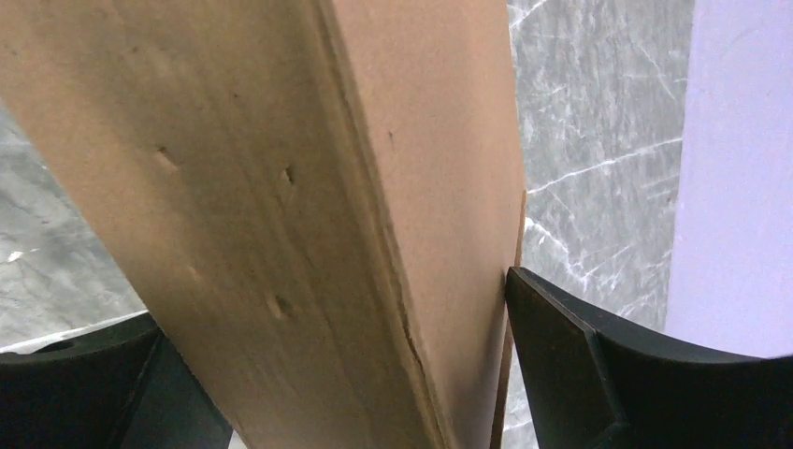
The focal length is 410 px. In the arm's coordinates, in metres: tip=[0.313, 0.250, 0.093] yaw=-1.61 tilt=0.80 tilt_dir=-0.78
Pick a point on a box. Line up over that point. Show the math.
Box: at (309, 186)
Spot straight below the gripper: (388, 273)
Error right in the picture ≈ -0.052 m
Error up in the picture ≈ 0.051 m
Picture right, in the arm's axes = (cos(yaw), sin(yaw)) = (cos(-1.61), sin(-1.61)) = (-0.039, -0.999)
Picture up, in the arm's axes = (-sin(yaw), cos(yaw)) = (0.999, -0.039)
Move = error right × picture right + error up × picture up = -0.052 × (-0.039, -0.999) + 0.051 × (0.999, -0.039) = (0.053, 0.050) m
New position = tip + move = (0.313, 0.250) + (0.053, 0.050) = (0.366, 0.300) m
Distance to move = √(0.053² + 0.050²) = 0.073 m
Lined up already (within 0.02 m)? 0.073 ≥ 0.02, so no
